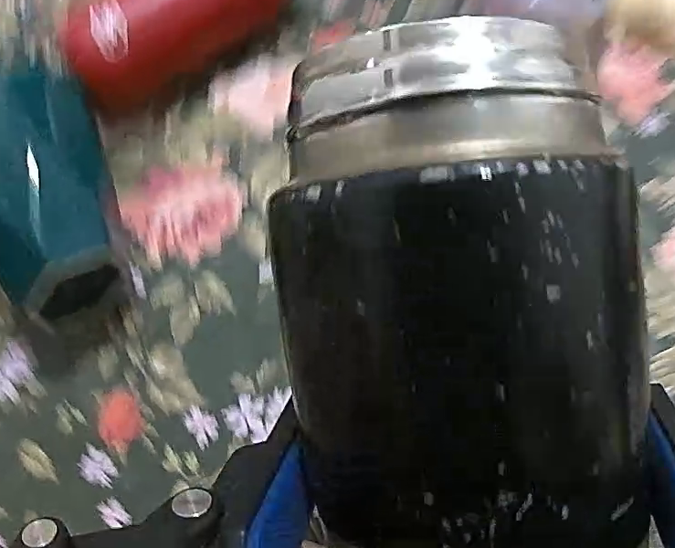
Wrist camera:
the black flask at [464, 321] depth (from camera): 7.4cm
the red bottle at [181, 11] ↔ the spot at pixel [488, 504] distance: 23.7cm
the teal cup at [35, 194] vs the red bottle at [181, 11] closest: the teal cup
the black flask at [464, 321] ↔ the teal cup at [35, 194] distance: 16.9cm
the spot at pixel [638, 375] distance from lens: 8.0cm
